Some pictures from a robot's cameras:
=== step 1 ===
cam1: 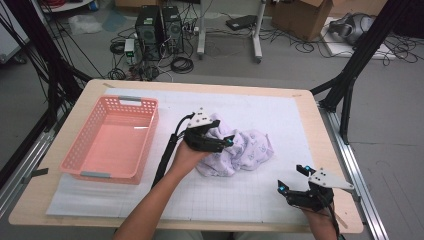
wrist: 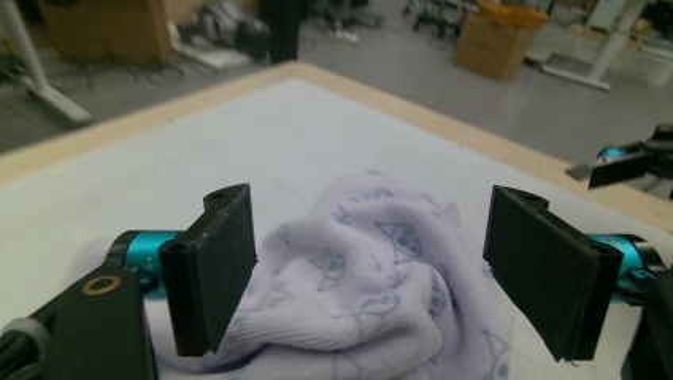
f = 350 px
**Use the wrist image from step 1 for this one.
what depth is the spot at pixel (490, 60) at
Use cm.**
245 cm.

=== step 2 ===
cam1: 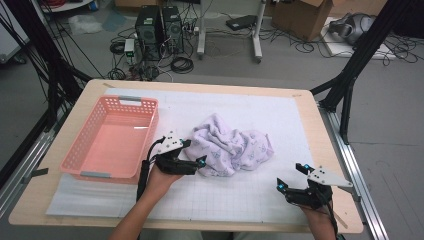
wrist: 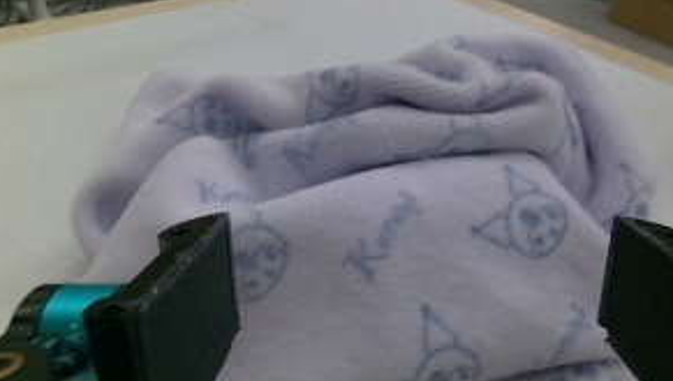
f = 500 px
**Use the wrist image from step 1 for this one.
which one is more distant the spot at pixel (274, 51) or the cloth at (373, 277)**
The spot at pixel (274, 51) is the more distant one.

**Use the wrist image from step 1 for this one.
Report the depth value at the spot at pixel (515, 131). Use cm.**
Around 188 cm.

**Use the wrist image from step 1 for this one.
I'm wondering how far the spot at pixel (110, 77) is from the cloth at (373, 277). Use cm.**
About 214 cm, straight-line.

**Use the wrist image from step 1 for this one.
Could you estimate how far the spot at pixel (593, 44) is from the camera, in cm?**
317 cm from the camera.

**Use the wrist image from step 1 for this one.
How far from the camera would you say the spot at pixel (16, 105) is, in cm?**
Somewhere near 149 cm.

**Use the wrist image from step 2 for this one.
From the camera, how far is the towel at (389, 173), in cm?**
Close to 15 cm.

